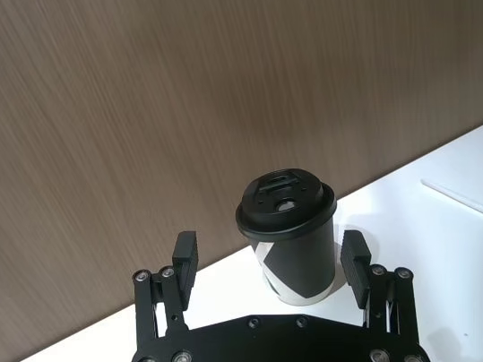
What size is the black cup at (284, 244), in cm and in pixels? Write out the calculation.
Actual size ≈ 12.3 cm
Opposite edges: (284, 301), (286, 169)
Size in pixels = √((286 - 284)² + (301 - 169)²) = 132 px
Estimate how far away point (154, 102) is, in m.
0.340
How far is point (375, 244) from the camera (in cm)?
37.7
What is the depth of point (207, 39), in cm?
34.3
